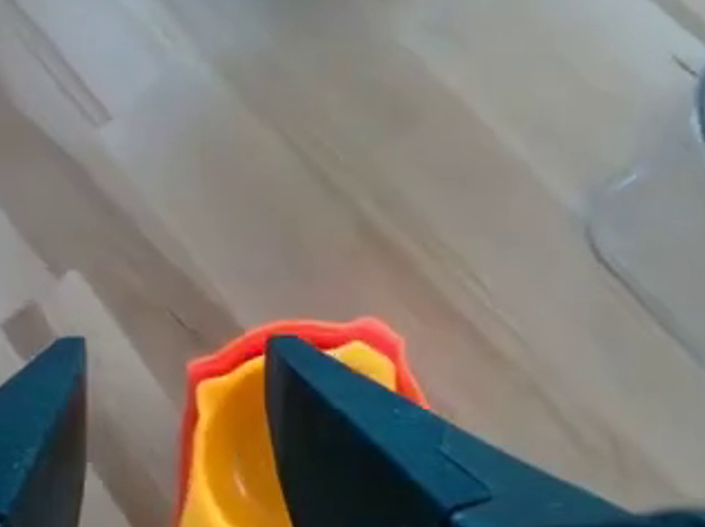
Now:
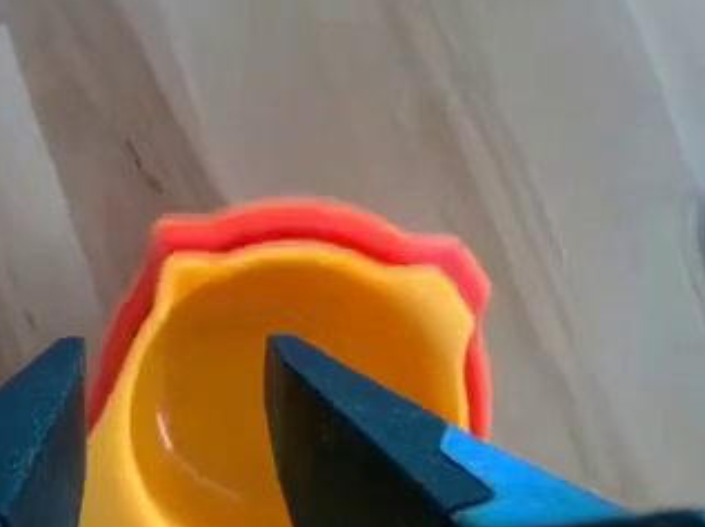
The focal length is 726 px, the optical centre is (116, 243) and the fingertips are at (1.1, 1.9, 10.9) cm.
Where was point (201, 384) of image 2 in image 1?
[256, 458]
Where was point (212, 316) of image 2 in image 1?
[245, 419]
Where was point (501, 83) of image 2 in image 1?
[410, 197]
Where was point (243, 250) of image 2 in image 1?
[240, 366]
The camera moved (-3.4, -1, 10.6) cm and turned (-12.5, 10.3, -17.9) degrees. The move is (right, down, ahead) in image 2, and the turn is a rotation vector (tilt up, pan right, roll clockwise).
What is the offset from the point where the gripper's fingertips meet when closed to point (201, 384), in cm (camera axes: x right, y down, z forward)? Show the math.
Same point in image 1: (256, 458)
Lens distortion: small
With the camera's turn undone = (256, 458) rotated by (12.5, -10.3, 17.9) degrees = (78, 305)
Disparity in x = 78 - 201 = -123 px
Pixels from centre = 78 - 116 = -38 px
Depth = (focal length * move right - pixels from centre * move ahead) / disparity = (726 * (-3.4) - (-38) * 10.6) / (-123) = (-2468.4 - (-402.8)) / (-123) = -2065.6 / (-123) = 16.8 cm
Right of the camera = (x - centre x) * depth / focal length = (201 - 116) * 16.8 / 726 = 2.0 cm
Down from the camera = (y - centre y) * depth / focal length = (384 - 243) * 16.8 / 726 = 3.3 cm
From the fingertips = (right, down, depth) - fingertips = (2.0, 3.3, 16.8) - (1.1, 1.9, 10.9) = (0.9, 1.4, 5.9) cm
Would closing now pinch that exact spot? no
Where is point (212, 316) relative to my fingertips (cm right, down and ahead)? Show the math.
Same point in image 1: (245, 419)
Lens distortion: small
With the camera's turn undone = (245, 419) rotated by (12.5, -10.3, 17.9) degrees = (79, 268)
Disparity in x = 79 - 212 = -133 px
Pixels from centre = 79 - 116 = -37 px
Depth = (focal length * move right - pixels from centre * move ahead) / disparity = (726 * (-3.4) - (-37) * 10.6) / (-133) = (-2468.4 - (-392.2)) / (-133) = -2076.2 / (-133) = 15.6 cm
Right of the camera = (x - centre x) * depth / focal length = (212 - 116) * 15.6 / 726 = 2.1 cm
Down from the camera = (y - centre y) * depth / focal length = (316 - 243) * 15.6 / 726 = 1.6 cm
From the fingertips = (right, down, depth) - fingertips = (2.1, 1.6, 15.6) - (1.1, 1.9, 10.9) = (1.0, -0.3, 4.7) cm
Would closing now pinch that exact spot? no
